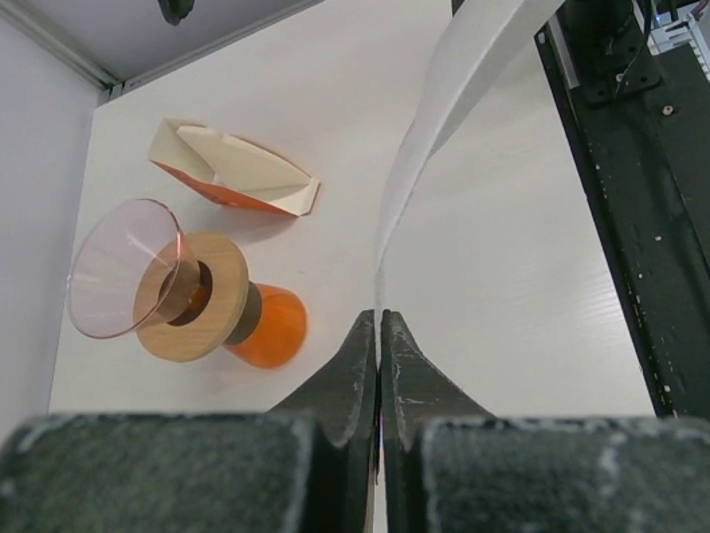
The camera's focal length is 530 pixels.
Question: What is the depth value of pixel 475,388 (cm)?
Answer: About 47.2 cm

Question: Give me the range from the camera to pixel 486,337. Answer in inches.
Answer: About 19.0 in

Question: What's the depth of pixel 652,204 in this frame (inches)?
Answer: About 17.9 in

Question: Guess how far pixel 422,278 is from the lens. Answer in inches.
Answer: About 21.0 in

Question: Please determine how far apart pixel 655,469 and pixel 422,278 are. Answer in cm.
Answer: About 50.3 cm

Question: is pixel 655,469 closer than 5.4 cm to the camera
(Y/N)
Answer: Y

